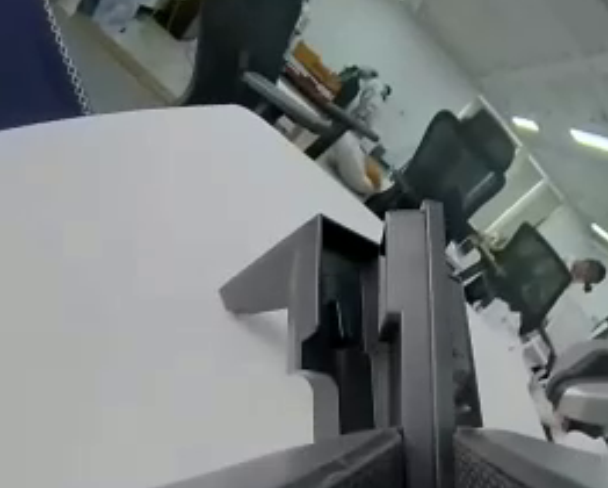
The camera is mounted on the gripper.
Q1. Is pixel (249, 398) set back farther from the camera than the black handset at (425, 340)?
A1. yes

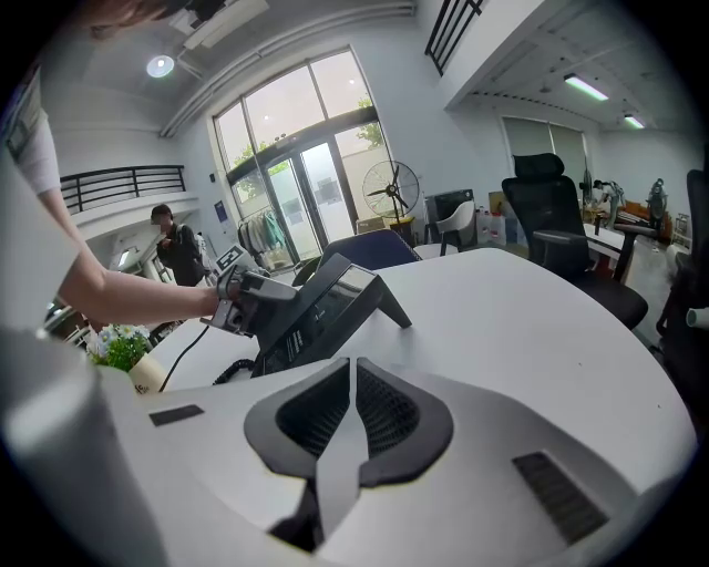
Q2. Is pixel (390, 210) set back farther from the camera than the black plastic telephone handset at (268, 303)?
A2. yes

